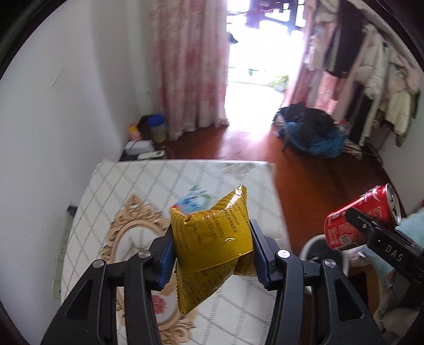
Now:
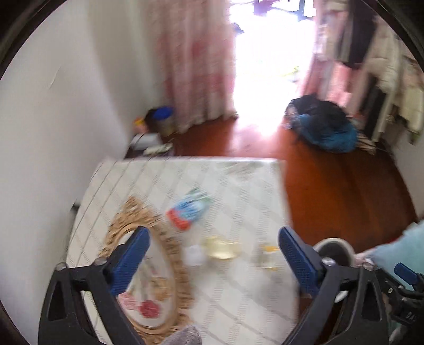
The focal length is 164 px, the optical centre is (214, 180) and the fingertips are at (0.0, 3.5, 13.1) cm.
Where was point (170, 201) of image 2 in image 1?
[171, 199]
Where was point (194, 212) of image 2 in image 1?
[197, 207]
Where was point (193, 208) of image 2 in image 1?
[196, 203]
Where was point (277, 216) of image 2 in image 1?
[272, 213]
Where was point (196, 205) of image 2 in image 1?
[198, 201]
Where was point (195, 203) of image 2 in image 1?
[197, 199]
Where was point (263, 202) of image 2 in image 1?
[259, 199]
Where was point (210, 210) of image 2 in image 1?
[210, 205]
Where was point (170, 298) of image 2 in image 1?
[175, 291]
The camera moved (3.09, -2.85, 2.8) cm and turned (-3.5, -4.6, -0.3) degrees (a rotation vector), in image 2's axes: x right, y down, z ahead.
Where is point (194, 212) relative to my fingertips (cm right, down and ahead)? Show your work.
Same point in image 1: (197, 207)
Lens distortion: small
Corrected for the turn = (197, 207) rotated by (3.5, 4.6, 0.3) degrees = (210, 197)
Parallax in x = 210 − 194 = 16 px
Pixels from centre = 210 − 214 = -4 px
Depth = (focal length × move right − pixels from centre × move ahead) / parallax = (164 × 3.09 − (-4) × 2.8) / 16 = (506.76 − (-11.2)) / 16 = 517.96 / 16 = 32.4 cm
Right of the camera ≈ -3.9 cm
Down from the camera ≈ 6.5 cm
From the fingertips = (right, down, depth) − fingertips = (-3.9, 6.5, 32.4) − (0.0, 3.5, 13.1) = (-3.9, 3.0, 19.3) cm
Would the fingertips close on that exact spot? no
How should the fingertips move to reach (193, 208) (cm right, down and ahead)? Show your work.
Same point in image 1: (196, 203)
Lens distortion: small
Corrected for the turn = (196, 203) rotated by (3.5, 4.6, 0.3) degrees = (209, 193)
Parallax in x = 209 − 193 = 16 px
Pixels from centre = 209 − 214 = -5 px
Depth = (focal length × move right − pixels from centre × move ahead) / parallax = (164 × 3.09 − (-5) × 2.8) / 16 = (506.76 − (-14)) / 16 = 520.76 / 16 = 32.5 cm
Right of the camera ≈ -4.1 cm
Down from the camera ≈ 5.8 cm
From the fingertips = (right, down, depth) − fingertips = (-4.1, 5.8, 32.5) − (0.0, 3.5, 13.1) = (-4.1, 2.3, 19.4) cm
Would the fingertips close on that exact spot? no
